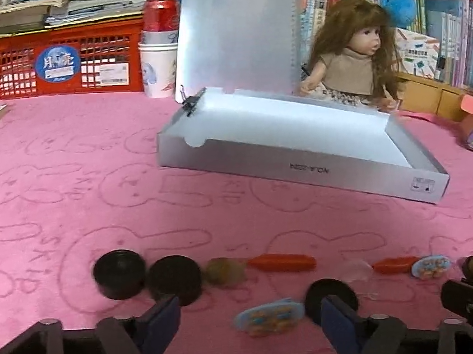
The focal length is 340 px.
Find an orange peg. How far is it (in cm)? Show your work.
Location: (283, 263)
Opposite edges: (247, 262), (316, 262)
Span in pixels = 316 - 247 = 69 px
Physical span ≈ 4.6 cm
Depth = focal length · physical span / span in pixels = 340 · 4.6 / 69 = 22.7 cm
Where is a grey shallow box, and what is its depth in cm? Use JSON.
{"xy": [298, 154], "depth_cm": 30.8}
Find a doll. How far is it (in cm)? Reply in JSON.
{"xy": [353, 58], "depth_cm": 54.0}
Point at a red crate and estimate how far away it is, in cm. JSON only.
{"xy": [110, 42], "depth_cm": 53.2}
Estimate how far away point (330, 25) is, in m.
0.51
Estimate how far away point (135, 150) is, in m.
0.35
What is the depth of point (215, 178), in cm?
31.6
